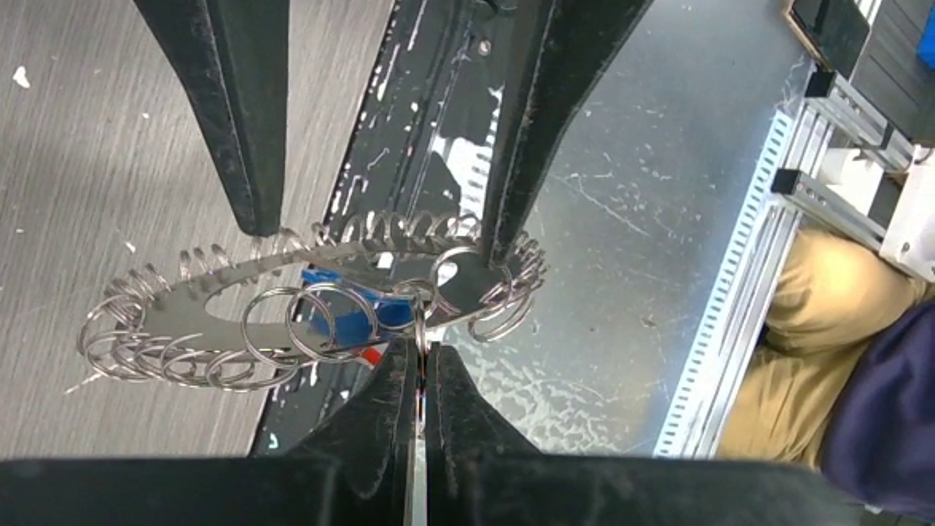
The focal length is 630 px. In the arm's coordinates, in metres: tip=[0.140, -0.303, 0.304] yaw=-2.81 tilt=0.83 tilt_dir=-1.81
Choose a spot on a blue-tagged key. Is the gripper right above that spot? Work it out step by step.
Blue-tagged key: pixel (391, 308)
Spot straight below the gripper: (381, 330)
Gap right in the picture: about 0.002 m
Gap up in the picture: about 0.006 m
Picture right, in the arm's axes = (cos(yaw), sin(yaw)) = (cos(-2.81), sin(-2.81)) = (-0.946, -0.326)
Picture up, in the arm's axes = (-sin(yaw), cos(yaw)) = (0.326, -0.946)
Move = gap right * picture right + gap up * picture up = 0.002 * (-0.946, -0.326) + 0.006 * (0.326, -0.946) = (0.000, -0.006) m
New position = tip + move = (0.140, -0.303) + (0.000, -0.006) = (0.140, -0.309) m
Length of the move = sqrt(0.000^2 + (-0.006)^2) = 0.006 m
Lined up (within 0.02 m)? 0.006 < 0.02, so yes
